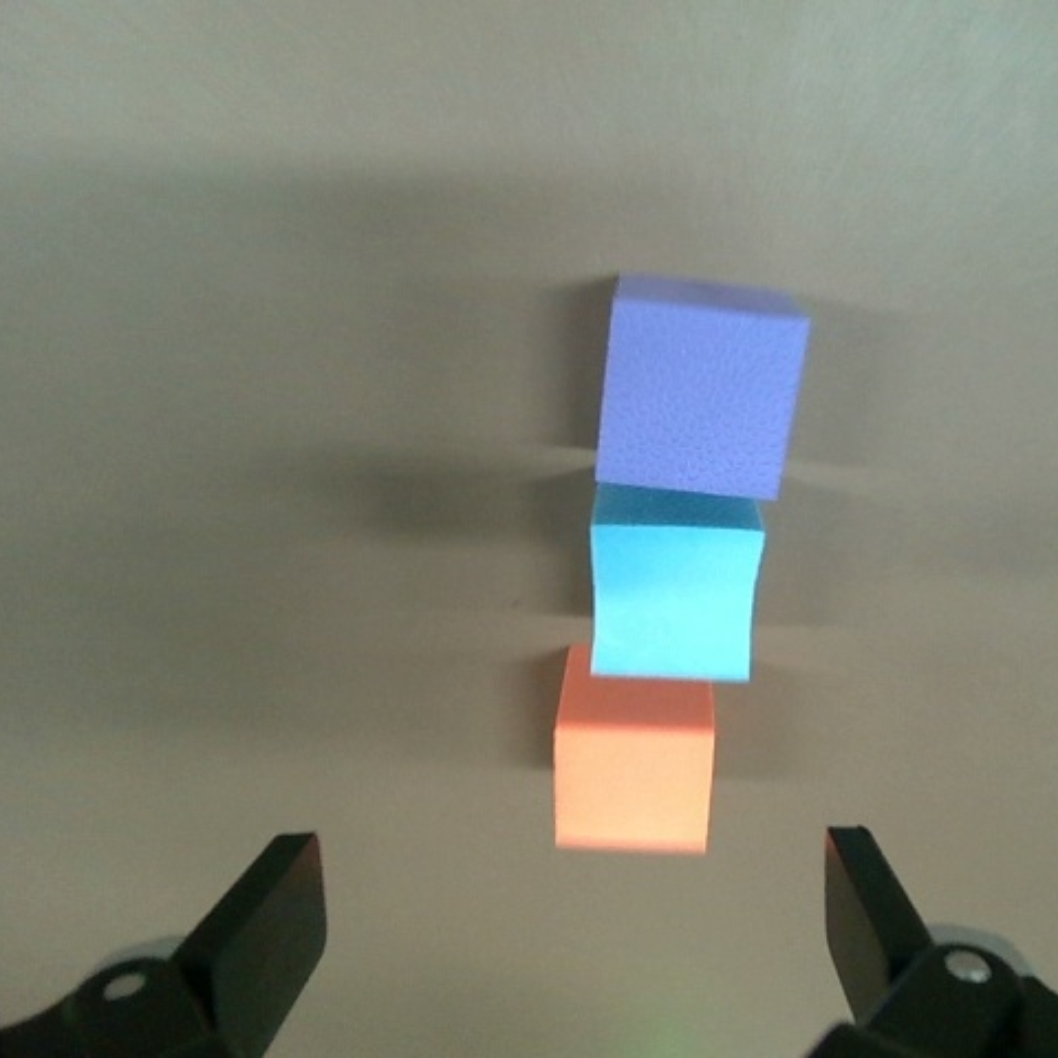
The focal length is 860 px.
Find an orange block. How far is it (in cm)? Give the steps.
Location: (635, 748)
Opposite edges: (553, 746), (716, 755)
Size in the image = √((716 − 553)² + (755 − 746)²) = 163 px
True size ≈ 6.4 cm
Depth = focal length × true size / size in the image = 860 × 6.4 / 163 = 33.8 cm
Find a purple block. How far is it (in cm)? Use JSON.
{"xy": [702, 386], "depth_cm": 26.4}
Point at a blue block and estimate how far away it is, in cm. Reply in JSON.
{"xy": [675, 585], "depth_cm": 28.7}
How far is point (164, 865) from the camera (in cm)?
44.9
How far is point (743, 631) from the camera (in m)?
0.29
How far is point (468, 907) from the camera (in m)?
0.46
